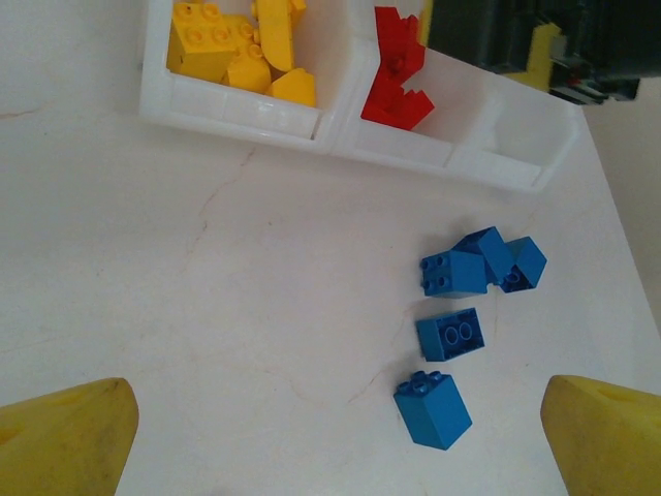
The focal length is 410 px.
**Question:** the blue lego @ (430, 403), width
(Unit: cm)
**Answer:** 4.3

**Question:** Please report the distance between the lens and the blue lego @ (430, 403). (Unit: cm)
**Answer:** 26.7

